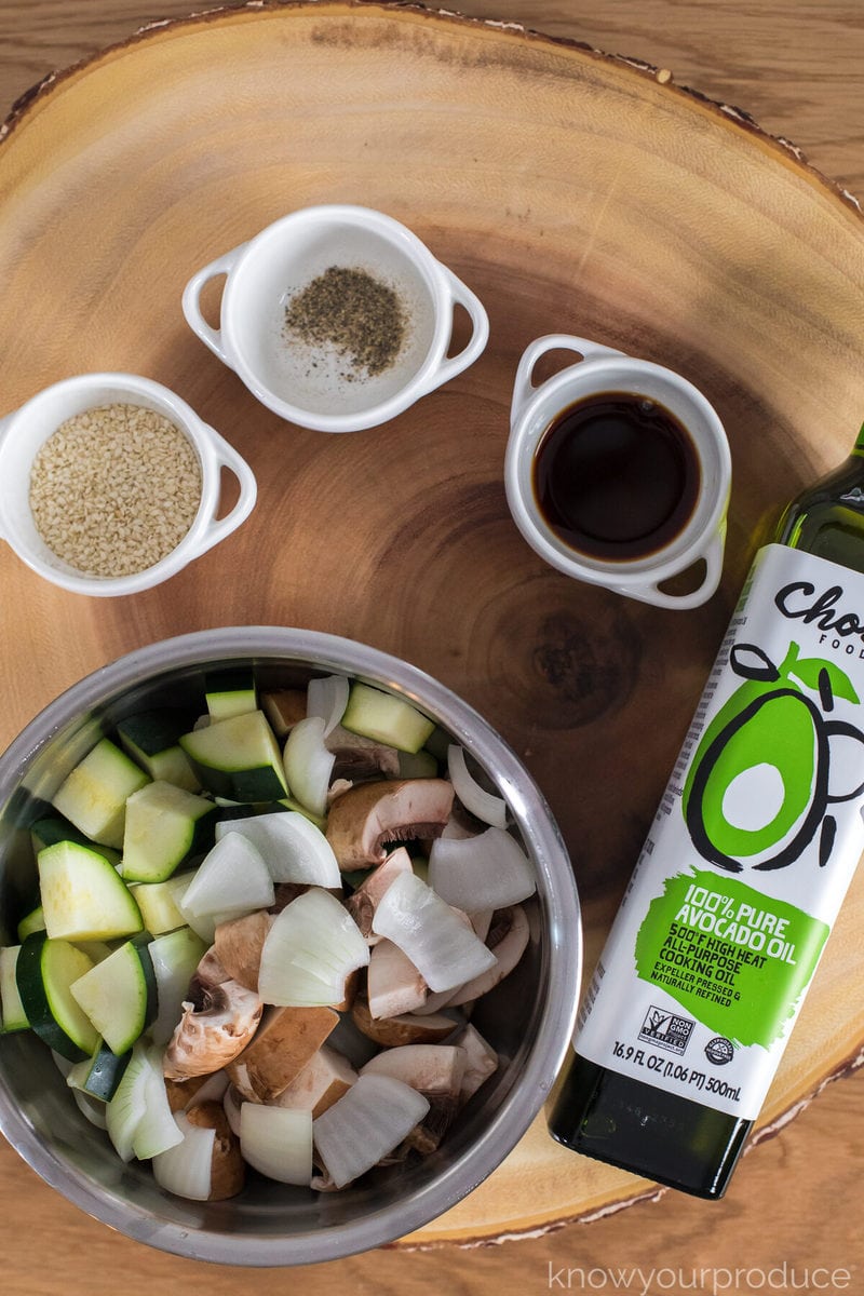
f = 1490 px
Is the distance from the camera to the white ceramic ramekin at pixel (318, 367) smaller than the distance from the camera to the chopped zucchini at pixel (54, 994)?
nope
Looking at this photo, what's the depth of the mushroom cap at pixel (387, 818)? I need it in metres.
0.425
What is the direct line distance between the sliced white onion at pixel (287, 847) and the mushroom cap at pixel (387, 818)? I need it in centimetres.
2.9
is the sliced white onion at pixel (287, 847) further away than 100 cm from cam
nope
